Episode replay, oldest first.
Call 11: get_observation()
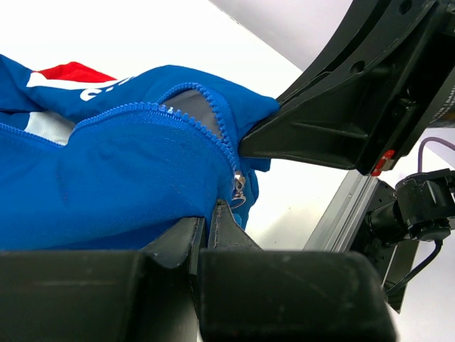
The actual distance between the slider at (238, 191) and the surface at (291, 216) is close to 300 mm.
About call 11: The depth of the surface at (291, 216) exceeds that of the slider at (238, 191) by 277 mm.
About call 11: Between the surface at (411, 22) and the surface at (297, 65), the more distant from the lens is the surface at (297, 65).
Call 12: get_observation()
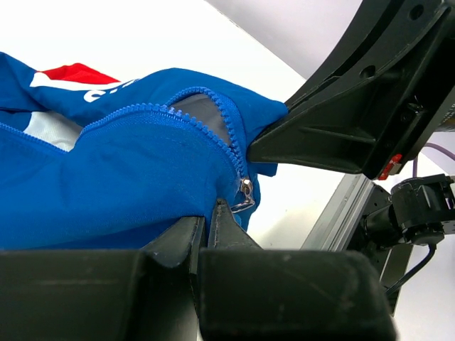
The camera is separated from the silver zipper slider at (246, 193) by 170 mm.
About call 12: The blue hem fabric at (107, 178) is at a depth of 135 mm.
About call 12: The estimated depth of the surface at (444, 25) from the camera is 134 mm.
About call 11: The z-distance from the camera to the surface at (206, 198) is 127 mm.
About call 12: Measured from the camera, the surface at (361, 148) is 180 mm away.
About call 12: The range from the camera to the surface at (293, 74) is 638 mm.
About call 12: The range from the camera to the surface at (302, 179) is 498 mm.
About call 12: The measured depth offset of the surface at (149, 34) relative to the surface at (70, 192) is 407 mm.
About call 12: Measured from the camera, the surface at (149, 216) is 121 mm away.
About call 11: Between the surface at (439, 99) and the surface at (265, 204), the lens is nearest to the surface at (439, 99).
